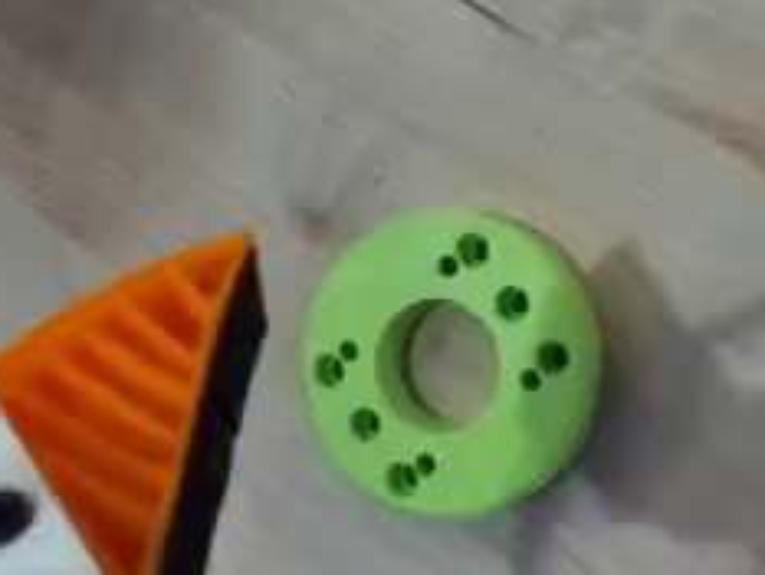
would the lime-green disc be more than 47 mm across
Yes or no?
Yes.

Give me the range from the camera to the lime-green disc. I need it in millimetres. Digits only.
345

